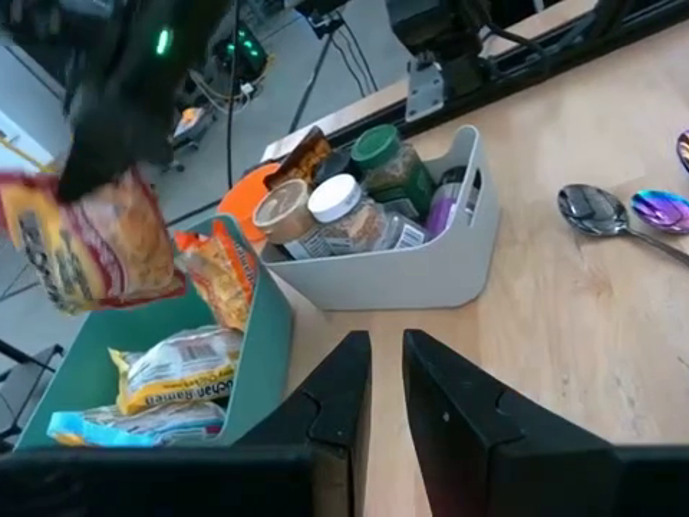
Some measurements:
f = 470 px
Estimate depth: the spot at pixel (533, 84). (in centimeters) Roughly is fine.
52
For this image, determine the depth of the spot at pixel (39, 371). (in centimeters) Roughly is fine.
250
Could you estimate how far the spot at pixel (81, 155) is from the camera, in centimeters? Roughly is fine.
31
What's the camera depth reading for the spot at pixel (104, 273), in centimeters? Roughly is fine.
34
